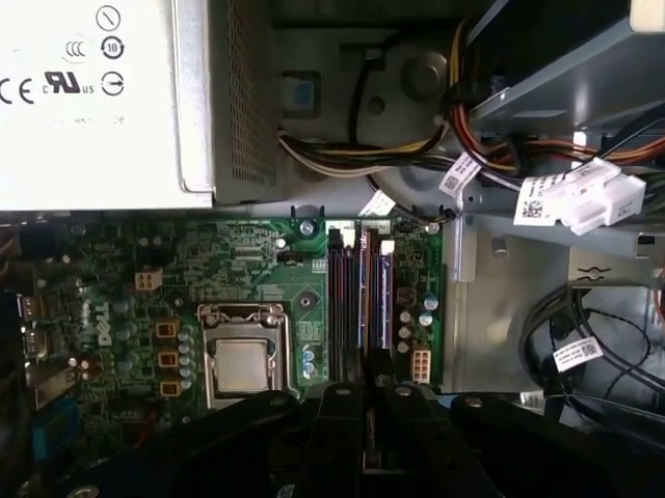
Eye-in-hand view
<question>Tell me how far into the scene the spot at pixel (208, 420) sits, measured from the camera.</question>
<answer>0.100 meters</answer>
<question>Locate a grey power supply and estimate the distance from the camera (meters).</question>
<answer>(105, 93), 0.090 meters</answer>
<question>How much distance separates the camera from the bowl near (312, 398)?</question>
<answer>no bowl in this image</answer>
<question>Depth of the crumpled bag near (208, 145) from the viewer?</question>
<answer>not found</answer>
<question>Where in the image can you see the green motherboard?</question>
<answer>(126, 270)</answer>
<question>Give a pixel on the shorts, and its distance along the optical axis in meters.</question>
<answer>can't see any shorts</answer>
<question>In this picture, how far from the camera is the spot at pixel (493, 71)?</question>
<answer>0.165 meters</answer>
